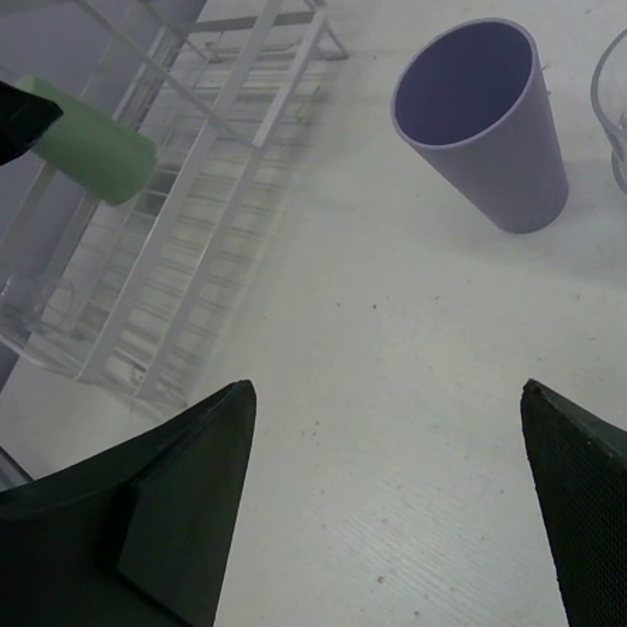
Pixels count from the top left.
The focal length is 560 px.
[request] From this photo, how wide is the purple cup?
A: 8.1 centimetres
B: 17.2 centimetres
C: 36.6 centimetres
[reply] A
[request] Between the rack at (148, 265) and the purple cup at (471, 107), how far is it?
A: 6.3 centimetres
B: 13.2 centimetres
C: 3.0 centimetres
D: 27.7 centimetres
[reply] D
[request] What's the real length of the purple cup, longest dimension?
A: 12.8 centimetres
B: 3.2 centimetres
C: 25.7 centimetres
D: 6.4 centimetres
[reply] A
